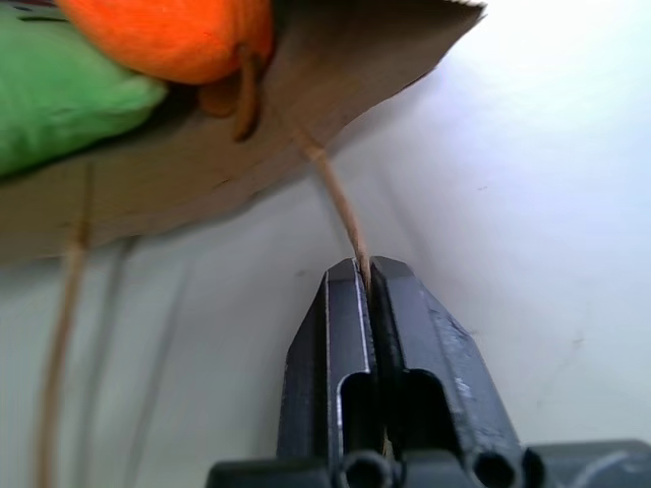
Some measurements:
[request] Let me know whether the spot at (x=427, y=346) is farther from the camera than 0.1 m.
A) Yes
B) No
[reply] B) No
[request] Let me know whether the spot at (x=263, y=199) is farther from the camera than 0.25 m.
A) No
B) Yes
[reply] A) No
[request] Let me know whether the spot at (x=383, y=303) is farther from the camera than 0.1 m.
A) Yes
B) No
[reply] B) No
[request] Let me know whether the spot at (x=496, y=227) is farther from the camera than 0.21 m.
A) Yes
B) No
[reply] B) No
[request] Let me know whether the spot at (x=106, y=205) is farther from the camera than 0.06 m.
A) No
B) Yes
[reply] B) Yes
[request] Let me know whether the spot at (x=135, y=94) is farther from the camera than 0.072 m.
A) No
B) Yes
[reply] B) Yes
